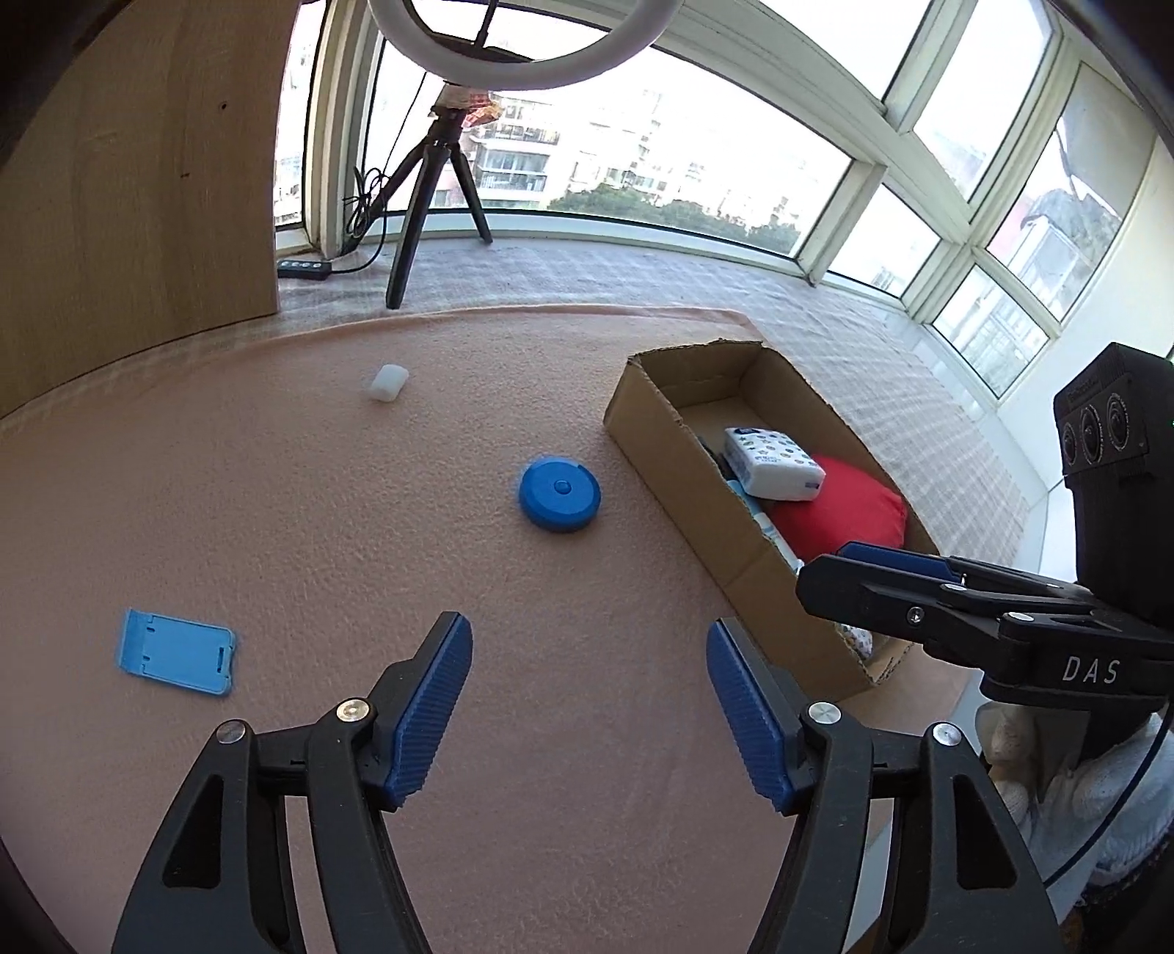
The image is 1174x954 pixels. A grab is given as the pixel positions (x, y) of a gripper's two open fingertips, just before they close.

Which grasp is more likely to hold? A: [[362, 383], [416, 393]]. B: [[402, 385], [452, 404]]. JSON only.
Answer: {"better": "A", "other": "finger_hits_object"}

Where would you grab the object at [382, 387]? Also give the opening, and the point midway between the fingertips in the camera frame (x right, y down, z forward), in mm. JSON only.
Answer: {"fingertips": [[365, 382], [415, 393]], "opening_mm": 41, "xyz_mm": [-143, -81, 295]}

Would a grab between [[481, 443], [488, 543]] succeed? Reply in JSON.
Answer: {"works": false, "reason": "misses"}

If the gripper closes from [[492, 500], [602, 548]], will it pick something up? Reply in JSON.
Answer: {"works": false, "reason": "slips"}

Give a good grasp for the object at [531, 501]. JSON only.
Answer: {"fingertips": [[505, 477], [610, 520]]}

